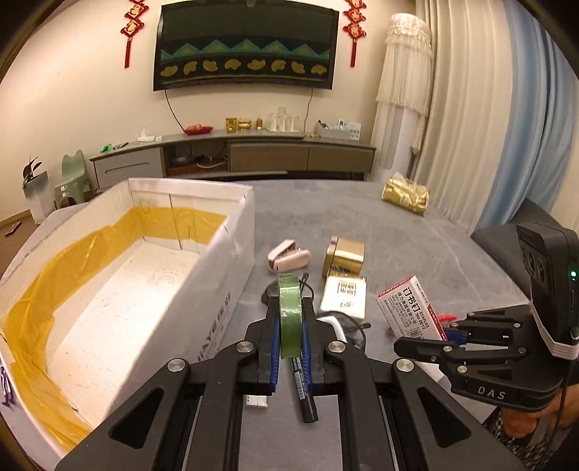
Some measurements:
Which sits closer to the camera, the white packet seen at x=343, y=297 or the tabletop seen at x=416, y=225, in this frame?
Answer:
white packet
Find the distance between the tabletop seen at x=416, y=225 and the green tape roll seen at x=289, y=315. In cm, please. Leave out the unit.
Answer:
52.0
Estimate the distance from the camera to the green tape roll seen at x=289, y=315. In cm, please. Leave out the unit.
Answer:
10.6
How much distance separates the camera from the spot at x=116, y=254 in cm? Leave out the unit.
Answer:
28.2
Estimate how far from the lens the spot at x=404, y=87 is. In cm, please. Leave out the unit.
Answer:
125.6
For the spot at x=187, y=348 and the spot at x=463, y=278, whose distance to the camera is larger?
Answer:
spot at x=463, y=278
